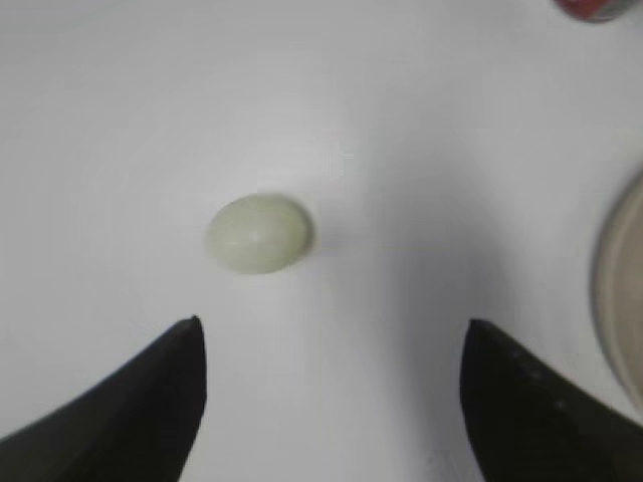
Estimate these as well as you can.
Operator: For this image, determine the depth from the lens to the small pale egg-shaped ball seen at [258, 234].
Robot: 0.272 metres.
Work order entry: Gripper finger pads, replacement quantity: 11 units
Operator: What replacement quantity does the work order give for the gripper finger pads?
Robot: 11 units
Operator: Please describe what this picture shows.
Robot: A blurry view looks onto a white surface holding a pale green rounded object, with two dark gripper fingers at the bottom, part of a beige rounded object at the right edge and part of a dark red object at the top right.
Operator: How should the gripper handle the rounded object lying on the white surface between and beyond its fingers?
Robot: It should close its fingers gently around the object's sides, as it may roll or be delicate.
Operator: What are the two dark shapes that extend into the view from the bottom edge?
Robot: The fingers of the gripper
